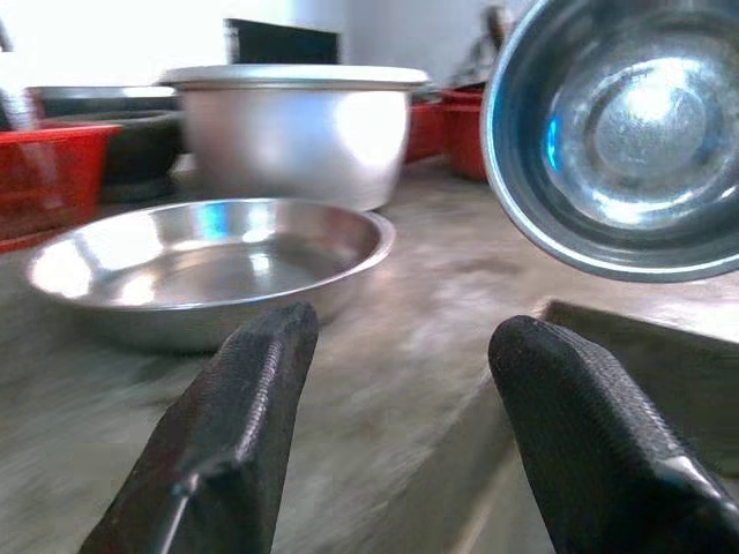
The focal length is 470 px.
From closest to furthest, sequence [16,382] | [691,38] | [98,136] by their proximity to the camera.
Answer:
[691,38], [16,382], [98,136]

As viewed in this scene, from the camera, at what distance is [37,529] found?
0.410ft

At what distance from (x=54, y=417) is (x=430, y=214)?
0.35 m

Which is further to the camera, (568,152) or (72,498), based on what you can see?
(568,152)

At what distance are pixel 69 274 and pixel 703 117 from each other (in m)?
0.28

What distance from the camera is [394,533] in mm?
133

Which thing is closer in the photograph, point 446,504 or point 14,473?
point 14,473

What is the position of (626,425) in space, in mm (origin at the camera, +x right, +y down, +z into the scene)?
(33, 19, 60)

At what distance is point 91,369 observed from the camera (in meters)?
0.20

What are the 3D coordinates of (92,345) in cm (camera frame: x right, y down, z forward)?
(-13.0, 3.2, 21.6)

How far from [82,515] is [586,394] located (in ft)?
0.45

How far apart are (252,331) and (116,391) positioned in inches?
5.29

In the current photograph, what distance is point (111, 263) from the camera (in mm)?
261

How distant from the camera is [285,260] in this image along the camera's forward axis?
0.997 ft

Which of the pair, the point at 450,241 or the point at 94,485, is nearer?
the point at 94,485

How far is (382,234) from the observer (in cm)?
27.3

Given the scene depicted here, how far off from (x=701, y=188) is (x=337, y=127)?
0.26m

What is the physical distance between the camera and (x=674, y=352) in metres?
0.24

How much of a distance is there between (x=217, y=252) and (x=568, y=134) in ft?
0.74

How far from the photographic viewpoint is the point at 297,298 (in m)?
0.20

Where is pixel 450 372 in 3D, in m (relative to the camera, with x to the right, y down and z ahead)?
(0.032, 0.040, 0.197)

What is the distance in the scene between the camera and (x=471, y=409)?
176mm

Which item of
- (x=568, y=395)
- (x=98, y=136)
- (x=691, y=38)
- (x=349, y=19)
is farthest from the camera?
(x=349, y=19)
